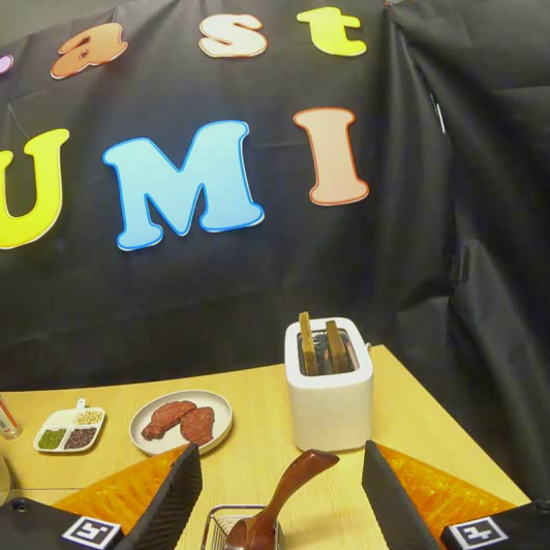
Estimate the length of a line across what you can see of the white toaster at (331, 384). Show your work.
Actual size ≈ 11.5 cm
Endpoints: (288, 384), (372, 384)
Apparent size = 372 - 288 = 84 px
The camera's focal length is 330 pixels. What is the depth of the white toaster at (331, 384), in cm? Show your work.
Distance from the camera = focal length * actual size / apparent size = 330 * 11.5 / 84 = 45.2 cm
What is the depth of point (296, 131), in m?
0.799
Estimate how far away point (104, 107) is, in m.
0.626
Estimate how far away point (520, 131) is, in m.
0.525
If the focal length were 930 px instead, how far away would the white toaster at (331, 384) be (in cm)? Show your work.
Distance from the camera = focal length * actual size / apparent size = 930 * 11.5 / 84 = 127.3 cm
